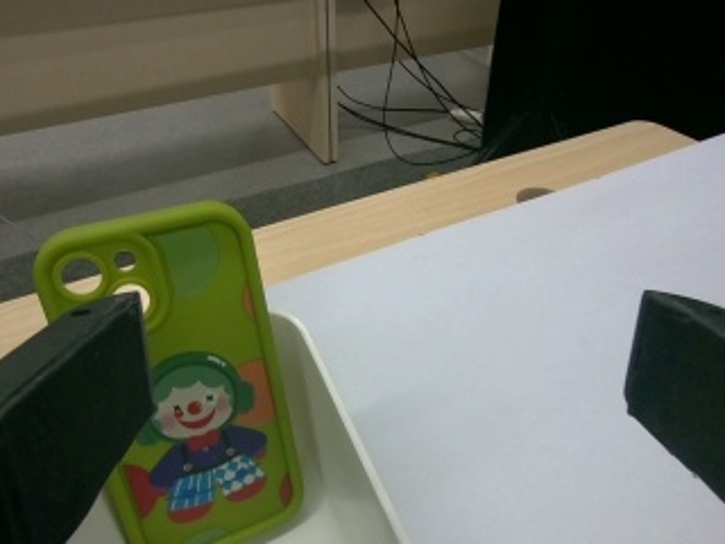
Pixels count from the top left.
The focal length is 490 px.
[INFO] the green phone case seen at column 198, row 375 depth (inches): 8
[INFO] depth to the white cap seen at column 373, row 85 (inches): not in frame
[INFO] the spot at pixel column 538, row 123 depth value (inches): 56
